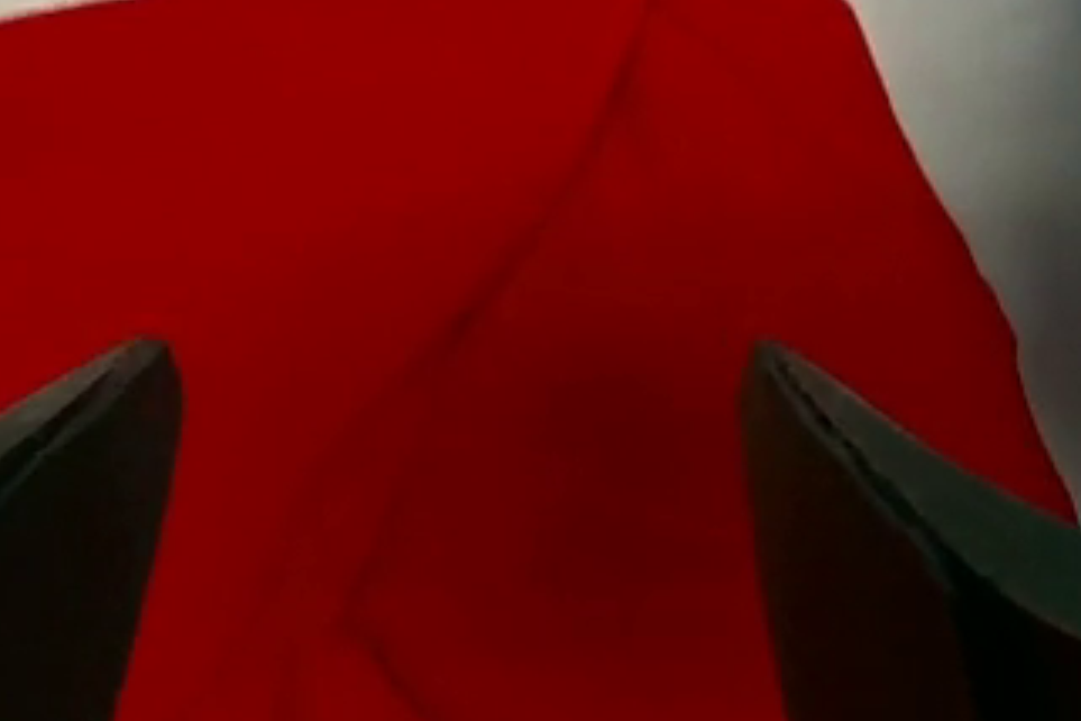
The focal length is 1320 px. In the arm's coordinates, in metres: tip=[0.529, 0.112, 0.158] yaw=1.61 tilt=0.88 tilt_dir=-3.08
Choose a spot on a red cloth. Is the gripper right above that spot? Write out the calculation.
Red cloth: pixel (463, 207)
Spot straight below the gripper: (500, 297)
Gap right in the picture: about -0.008 m
Gap up in the picture: about 0.019 m
Picture right, in the arm's axes = (cos(yaw), sin(yaw)) = (cos(1.61), sin(1.61)) = (-0.039, 0.999)
Picture up, in the arm's axes = (-sin(yaw), cos(yaw)) = (-0.999, -0.039)
Move = gap right * picture right + gap up * picture up = -0.008 * (-0.039, 0.999) + 0.019 * (-0.999, -0.039) = (-0.019, -0.009) m
Target = tip + move = (0.529, 0.112) + (-0.019, -0.009) = (0.510, 0.103) m
Length of the move = sqrt((-0.019)^2 + (-0.009)^2) = 0.021 m
Lined up (within 0.02 m)? 0.021 >= 0.02, so no
